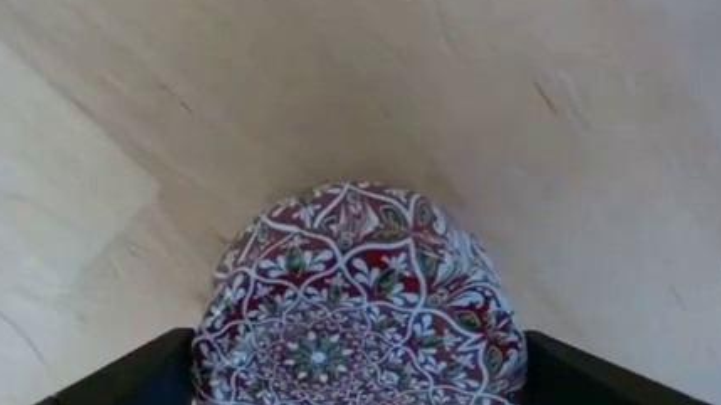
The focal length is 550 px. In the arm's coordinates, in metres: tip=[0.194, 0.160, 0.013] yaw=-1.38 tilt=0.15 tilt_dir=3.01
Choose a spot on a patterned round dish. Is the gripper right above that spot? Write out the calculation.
Patterned round dish: at (358, 340)
Spot straight below the gripper: (362, 353)
Error right in the image ≈ -0.002 m
Error up in the image ≈ 0.013 m
Image right, in the arm's axes = (cos(yaw), sin(yaw)) = (cos(-1.38), sin(-1.38)) = (0.190, -0.982)
Image up, in the arm's axes = (-sin(yaw), cos(yaw)) = (0.982, 0.190)
Move = error right × image right + error up × image up = -0.002 × (0.190, -0.982) + 0.013 × (0.982, 0.190) = (0.012, 0.004) m
Goal = tip + move = (0.194, 0.160) + (0.012, 0.004) = (0.206, 0.164) m
Distance to move = √(0.012² + 0.004²) = 0.013 m
Lined up (within 0.02 m)? 0.013 < 0.02, so yes
